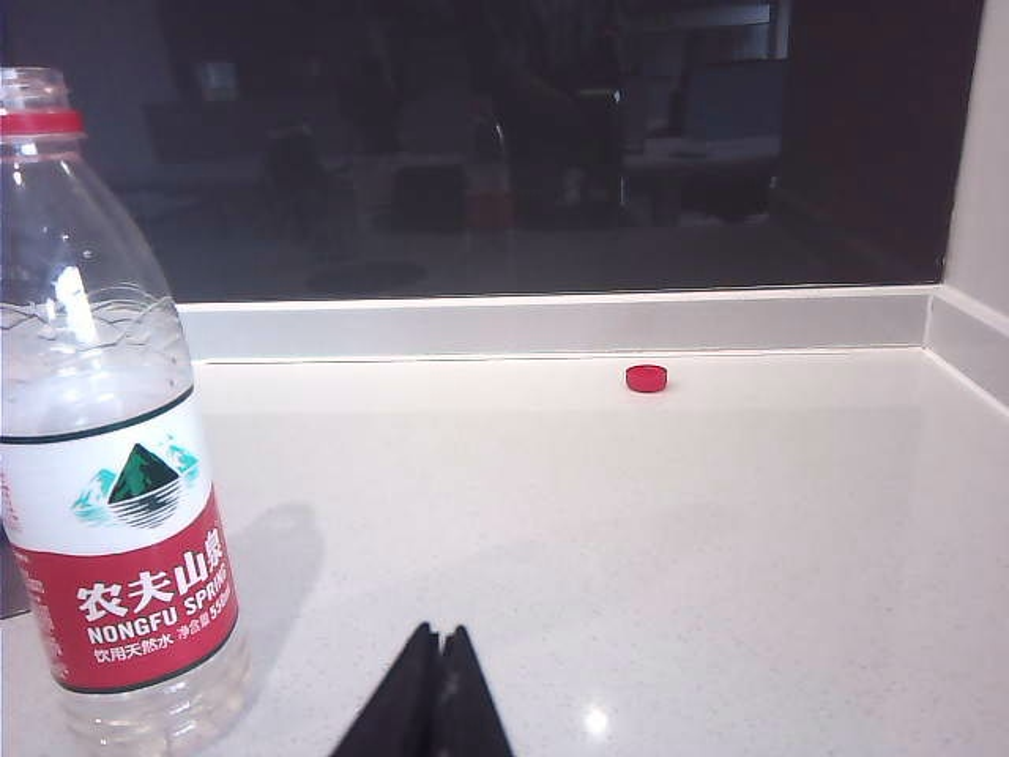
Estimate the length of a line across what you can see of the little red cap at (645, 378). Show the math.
Physical size ≈ 3.2 cm
Edge pixels: (626, 378), (666, 378)
Apparent size = 666 - 626 = 40 px
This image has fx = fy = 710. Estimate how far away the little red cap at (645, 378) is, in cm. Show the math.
Distance from the camera = focal length * physical size / apparent size = 710 * 3.2 / 40 = 56.8 cm
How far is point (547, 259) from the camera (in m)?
0.662
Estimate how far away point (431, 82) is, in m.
0.614
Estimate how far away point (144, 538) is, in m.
0.223
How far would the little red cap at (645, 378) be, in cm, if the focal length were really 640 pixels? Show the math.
Distance from the camera = focal length * physical size / apparent size = 640 * 3.2 / 40 = 51.2 cm
